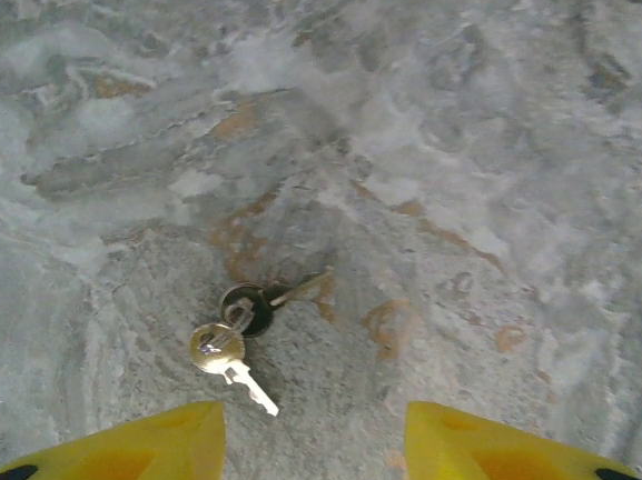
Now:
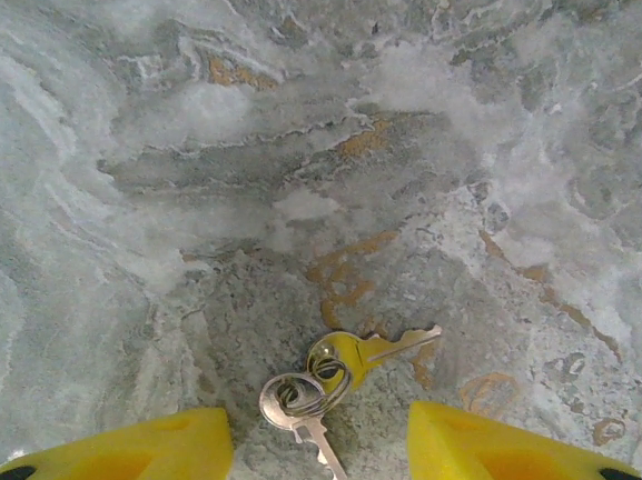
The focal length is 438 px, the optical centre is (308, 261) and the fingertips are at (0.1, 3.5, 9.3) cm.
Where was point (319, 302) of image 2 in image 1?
[222, 261]
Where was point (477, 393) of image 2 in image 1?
[380, 320]
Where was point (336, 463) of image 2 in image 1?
[266, 398]
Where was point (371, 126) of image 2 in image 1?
[236, 109]
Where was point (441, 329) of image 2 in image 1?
[334, 269]
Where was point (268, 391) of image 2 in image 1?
[195, 343]
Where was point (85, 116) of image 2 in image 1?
[4, 142]
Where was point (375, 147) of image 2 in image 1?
[243, 125]
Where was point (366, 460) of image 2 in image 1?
[293, 392]
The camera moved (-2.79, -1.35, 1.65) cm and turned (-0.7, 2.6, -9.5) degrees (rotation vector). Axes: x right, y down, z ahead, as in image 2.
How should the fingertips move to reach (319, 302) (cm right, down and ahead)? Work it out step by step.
Match in image 1: (222, 261)
Lens distortion: small
Corrected for the turn = (222, 261) rotated by (0.7, -2.6, 9.5) degrees = (203, 240)
Disparity in x = 203 - 319 = -116 px
Pixels from centre = 203 - 308 = -105 px
Depth = (focal length * move right - pixels from centre * move ahead) / disparity = (438 * (-2.79) - (-105) * 1.65) / (-116) = (-1222.02 - (-173.25)) / (-116) = -1048.77 / (-116) = 9.0 cm
Right of the camera = (x - centre x) * depth / focal length = (319 - 308) * 9.0 / 438 = 0.2 cm
Down from the camera = (y - centre y) * depth / focal length = (302 - 261) * 9.0 / 438 = 0.8 cm
From the fingertips = (right, down, depth) - fingertips = (0.2, 0.8, 9.0) - (0.1, 3.5, 9.3) = (0.1, -2.7, -0.3) cm
Between the fingers? no
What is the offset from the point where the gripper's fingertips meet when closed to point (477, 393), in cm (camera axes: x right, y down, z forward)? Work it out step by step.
Match in image 1: (380, 320)
Lens distortion: small
Corrected for the turn = (380, 320) rotated by (0.7, -2.6, 9.5) degrees = (350, 324)
Disparity in x = 350 - 477 = -127 px
Pixels from centre = 350 - 308 = 42 px
Depth = (focal length * move right - pixels from centre * move ahead) / disparity = (438 * (-2.79) - 42 * 1.65) / (-127) = (-1222.02 - 69.3) / (-127) = -1291.32 / (-127) = 10.2 cm
Right of the camera = (x - centre x) * depth / focal length = (477 - 308) * 10.2 / 438 = 3.9 cm
Down from the camera = (y - centre y) * depth / focal length = (393 - 261) * 10.2 / 438 = 3.1 cm
From the fingertips = (right, down, depth) - fingertips = (3.9, 3.1, 10.2) - (0.1, 3.5, 9.3) = (3.8, -0.4, 0.9) cm
Between the fingers? maybe
